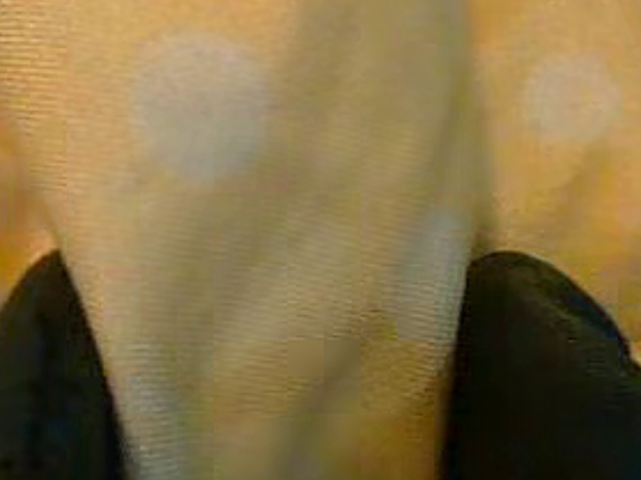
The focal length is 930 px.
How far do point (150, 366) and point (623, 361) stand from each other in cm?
3.8

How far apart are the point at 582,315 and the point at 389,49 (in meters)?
0.028

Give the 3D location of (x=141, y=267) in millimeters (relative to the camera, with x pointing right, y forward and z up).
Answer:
(-14, 71, -2)

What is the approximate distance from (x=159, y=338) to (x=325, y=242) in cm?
1.6

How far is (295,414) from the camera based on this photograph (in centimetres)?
7.9

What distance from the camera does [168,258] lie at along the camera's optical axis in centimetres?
7.1

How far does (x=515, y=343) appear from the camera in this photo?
0.080 meters

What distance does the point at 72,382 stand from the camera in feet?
0.220

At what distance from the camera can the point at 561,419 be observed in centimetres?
7.4

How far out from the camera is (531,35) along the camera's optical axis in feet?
0.325

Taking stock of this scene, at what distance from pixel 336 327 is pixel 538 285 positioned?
0.067 ft

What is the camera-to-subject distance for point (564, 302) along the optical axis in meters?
0.085

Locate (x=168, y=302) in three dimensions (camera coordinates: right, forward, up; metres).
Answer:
(-0.012, 0.072, -0.005)

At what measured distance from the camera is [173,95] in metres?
0.069

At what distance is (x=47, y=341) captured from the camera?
0.068 meters

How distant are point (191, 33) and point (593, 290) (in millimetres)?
53

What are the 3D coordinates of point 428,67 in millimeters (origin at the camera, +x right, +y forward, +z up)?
(9, 84, 15)
